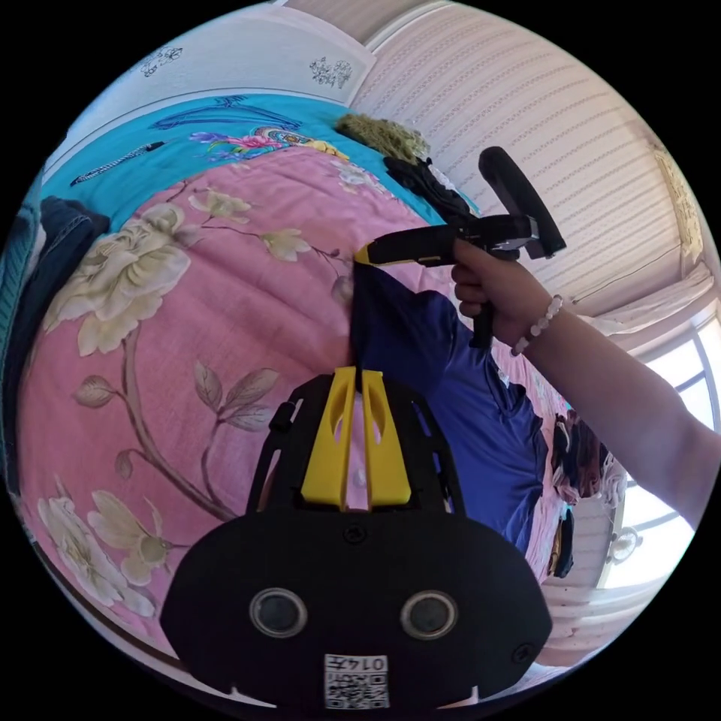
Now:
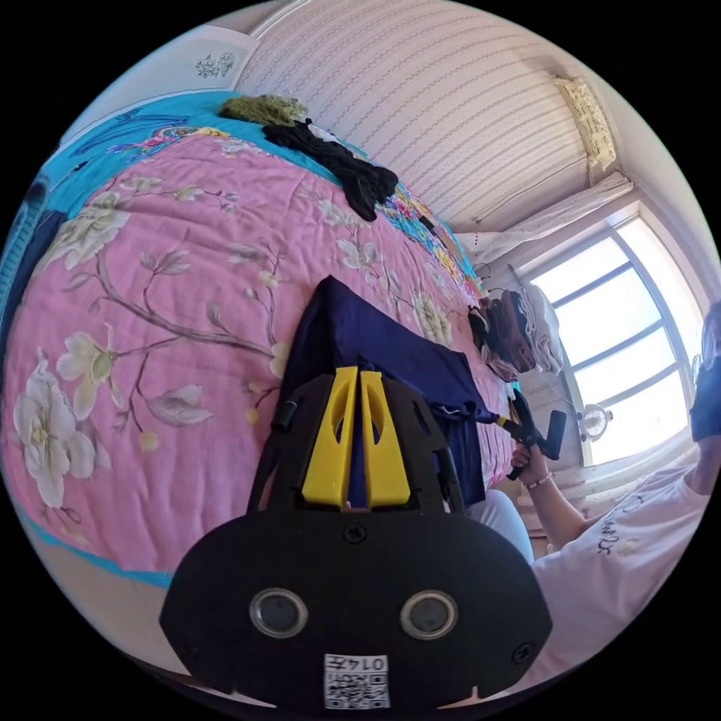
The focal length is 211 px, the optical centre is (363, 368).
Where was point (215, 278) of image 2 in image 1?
hidden
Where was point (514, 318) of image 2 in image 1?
[598, 449]
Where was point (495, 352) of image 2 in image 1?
[567, 477]
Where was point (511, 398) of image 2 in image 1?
[562, 518]
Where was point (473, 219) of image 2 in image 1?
[570, 298]
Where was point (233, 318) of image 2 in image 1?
hidden
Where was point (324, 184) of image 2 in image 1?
hidden
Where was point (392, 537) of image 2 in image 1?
on the gripper
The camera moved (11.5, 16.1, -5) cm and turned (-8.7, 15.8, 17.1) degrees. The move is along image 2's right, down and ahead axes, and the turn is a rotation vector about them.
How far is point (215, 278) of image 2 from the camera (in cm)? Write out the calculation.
Same point in image 1: hidden, so can't triangulate
Depth by eye ≈ 20.7 cm
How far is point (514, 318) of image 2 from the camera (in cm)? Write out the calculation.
Same point in image 1: (598, 449)
Lens distortion: too large to triangulate
Depth by eye ≈ 71.9 cm
